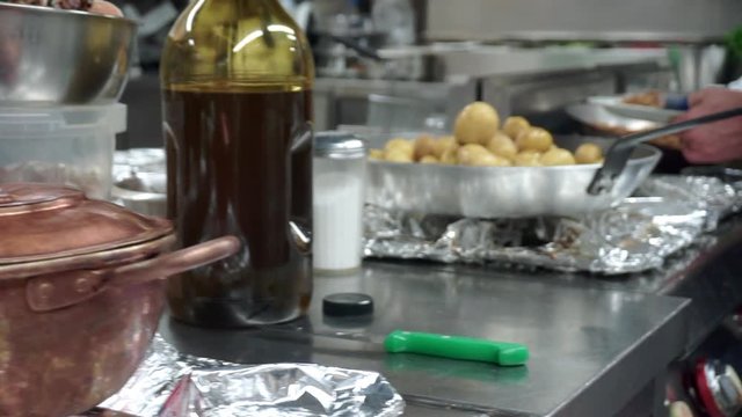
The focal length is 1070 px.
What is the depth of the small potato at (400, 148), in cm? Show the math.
Endpoints: (382, 149), (414, 149)
Physical size ~ 3.1 cm
Size in pixels = 414 - 382 = 32 px
Depth = focal length * physical size / size in pixels = 1070 * 3.1 / 32 = 103.7 cm
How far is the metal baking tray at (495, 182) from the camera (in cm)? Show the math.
Endpoints: (366, 193), (645, 178)
Physical size ~ 25.6 cm
Size in pixels = sqrt((645 - 366)**2 + (193 - 178)**2) = 279 px
Depth = focal length * physical size / size in pixels = 1070 * 25.6 / 279 = 98.2 cm
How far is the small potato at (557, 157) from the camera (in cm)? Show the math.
Endpoints: (539, 160), (574, 158)
Physical size ~ 3.4 cm
Size in pixels = sqrt((574 - 539)**2 + (160 - 158)**2) = 35 px
Depth = focal length * physical size / size in pixels = 1070 * 3.4 / 35 = 103.9 cm
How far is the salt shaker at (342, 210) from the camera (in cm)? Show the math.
Endpoints: (339, 131), (338, 271)
Physical size ~ 11.8 cm
Size in pixels = sqrt((339 - 338)**2 + (271 - 131)**2) = 140 px
Depth = focal length * physical size / size in pixels = 1070 * 11.8 / 140 = 90.2 cm
